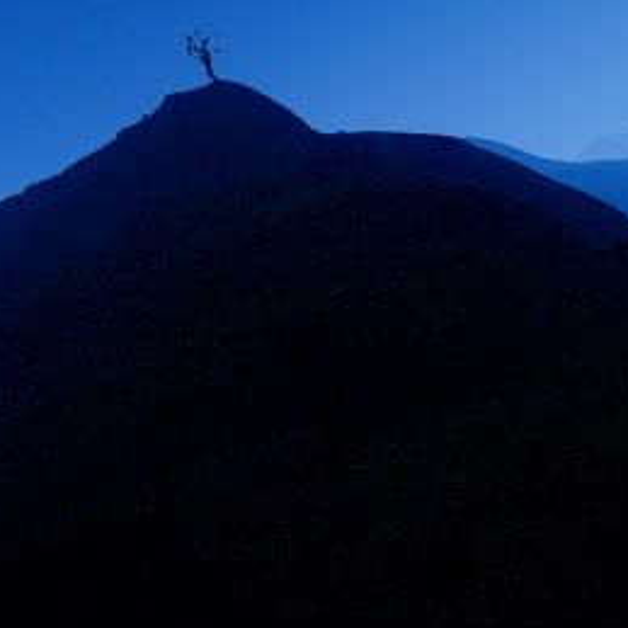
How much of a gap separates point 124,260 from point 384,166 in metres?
12.3

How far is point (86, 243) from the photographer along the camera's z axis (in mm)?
40783

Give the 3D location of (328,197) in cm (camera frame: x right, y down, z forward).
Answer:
(49, -392, 2625)

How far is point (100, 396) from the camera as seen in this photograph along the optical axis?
2069cm

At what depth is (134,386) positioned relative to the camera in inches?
796

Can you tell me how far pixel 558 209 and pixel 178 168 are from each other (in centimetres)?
2056

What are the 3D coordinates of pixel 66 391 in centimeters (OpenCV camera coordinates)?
(-703, 224, 2187)

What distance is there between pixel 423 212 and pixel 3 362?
16.6 metres

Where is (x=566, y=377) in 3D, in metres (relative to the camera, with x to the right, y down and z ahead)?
(5.17, 1.25, 17.26)

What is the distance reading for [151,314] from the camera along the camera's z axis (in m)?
26.0

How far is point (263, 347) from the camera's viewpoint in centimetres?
1969

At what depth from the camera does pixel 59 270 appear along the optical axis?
35.6 meters

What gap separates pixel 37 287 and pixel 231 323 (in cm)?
1553

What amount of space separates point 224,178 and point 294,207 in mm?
13215

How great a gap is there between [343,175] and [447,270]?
1204 cm

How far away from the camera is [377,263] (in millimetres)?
23547

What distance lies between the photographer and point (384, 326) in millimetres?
19665

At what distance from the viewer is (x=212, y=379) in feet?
63.9
